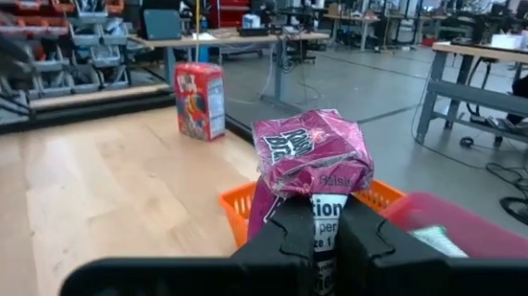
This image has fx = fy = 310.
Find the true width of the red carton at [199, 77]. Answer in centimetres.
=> roughly 7.9 centimetres
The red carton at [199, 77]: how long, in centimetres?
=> roughly 12.5 centimetres
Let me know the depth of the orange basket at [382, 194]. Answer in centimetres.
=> roughly 32.2 centimetres
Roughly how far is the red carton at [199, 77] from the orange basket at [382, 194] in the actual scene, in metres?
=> roughly 0.319 metres
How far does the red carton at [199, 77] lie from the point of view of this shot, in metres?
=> roughly 0.477 metres
